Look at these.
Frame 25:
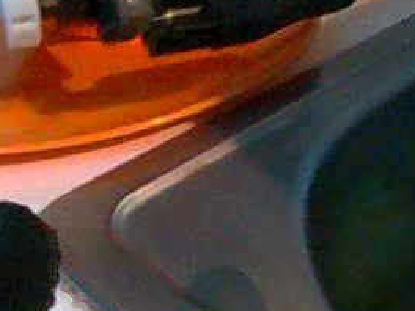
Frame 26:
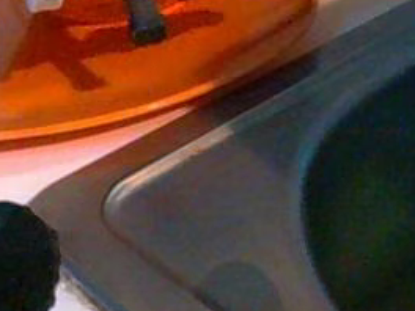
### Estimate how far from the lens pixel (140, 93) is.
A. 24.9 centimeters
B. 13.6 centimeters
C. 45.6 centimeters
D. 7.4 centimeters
A.

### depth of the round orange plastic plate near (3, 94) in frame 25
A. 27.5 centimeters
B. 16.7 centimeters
A.

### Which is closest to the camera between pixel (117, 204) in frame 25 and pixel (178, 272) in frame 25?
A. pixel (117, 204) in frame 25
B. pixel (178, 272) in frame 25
B.

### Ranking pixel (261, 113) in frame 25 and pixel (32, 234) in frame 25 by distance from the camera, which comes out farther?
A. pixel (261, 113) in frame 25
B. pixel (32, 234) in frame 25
A.

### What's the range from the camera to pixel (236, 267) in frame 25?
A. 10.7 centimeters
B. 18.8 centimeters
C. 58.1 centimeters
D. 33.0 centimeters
B.

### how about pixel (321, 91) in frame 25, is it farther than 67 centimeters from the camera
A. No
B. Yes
A.

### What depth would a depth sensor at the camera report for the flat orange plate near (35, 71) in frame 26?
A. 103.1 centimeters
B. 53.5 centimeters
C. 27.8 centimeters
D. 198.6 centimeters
C.

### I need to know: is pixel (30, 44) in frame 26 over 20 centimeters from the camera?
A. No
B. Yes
B.

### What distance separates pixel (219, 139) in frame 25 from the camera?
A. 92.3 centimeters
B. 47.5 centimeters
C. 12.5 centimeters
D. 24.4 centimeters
D.

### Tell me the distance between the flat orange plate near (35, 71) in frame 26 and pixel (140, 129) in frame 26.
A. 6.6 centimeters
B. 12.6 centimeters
A.

